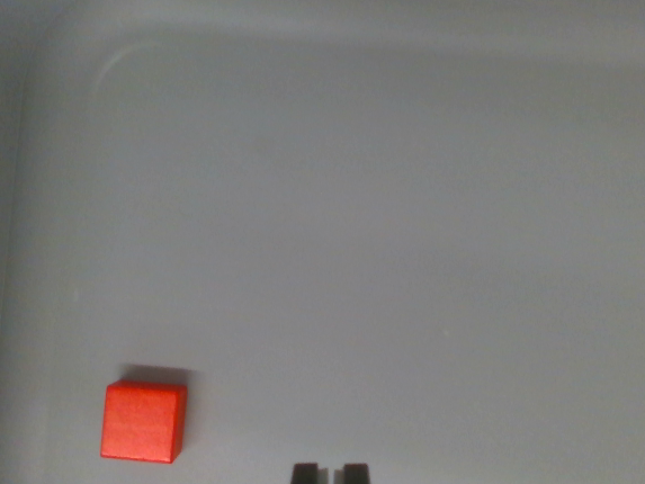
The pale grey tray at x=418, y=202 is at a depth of 43.0 centimeters.
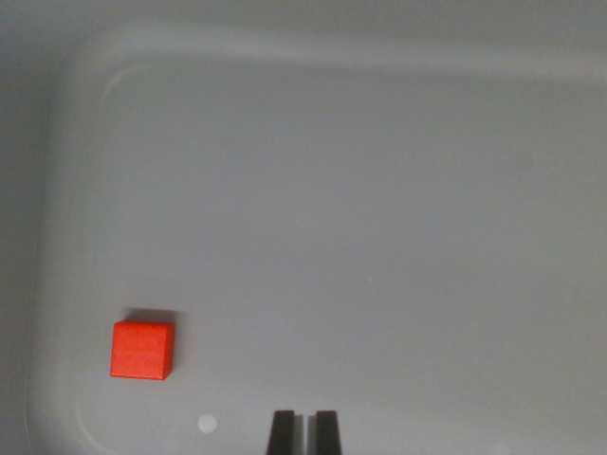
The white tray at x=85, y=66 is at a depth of 48.7 centimeters.
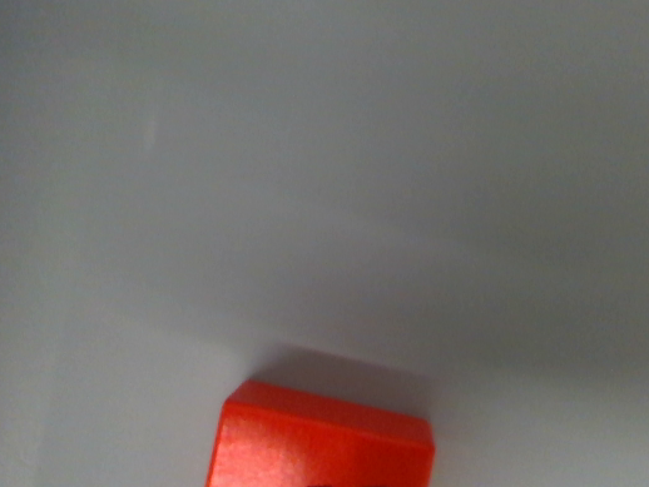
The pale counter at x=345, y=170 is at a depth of 17.0 centimeters.
